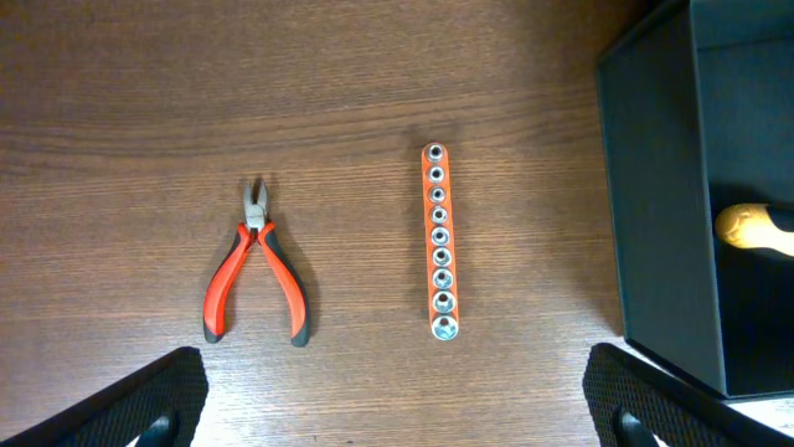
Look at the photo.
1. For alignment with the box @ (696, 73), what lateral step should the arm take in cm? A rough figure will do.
right by 13
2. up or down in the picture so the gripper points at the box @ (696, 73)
up
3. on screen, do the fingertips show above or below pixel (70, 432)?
above
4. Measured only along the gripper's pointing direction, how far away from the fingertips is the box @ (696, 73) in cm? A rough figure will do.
11
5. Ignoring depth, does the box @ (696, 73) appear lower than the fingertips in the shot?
no
